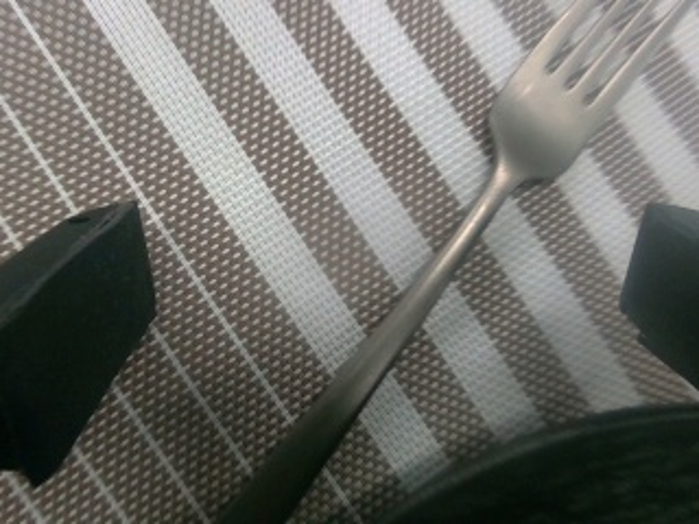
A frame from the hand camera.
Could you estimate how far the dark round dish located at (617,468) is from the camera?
about 86mm
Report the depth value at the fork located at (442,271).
about 102mm
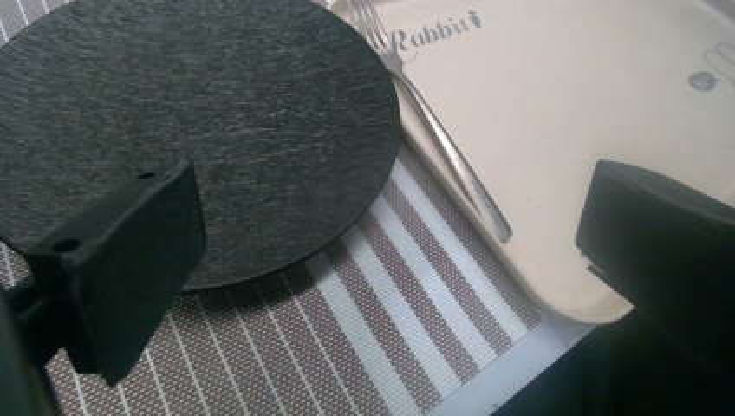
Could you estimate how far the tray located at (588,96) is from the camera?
about 274mm
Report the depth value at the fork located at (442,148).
about 226mm
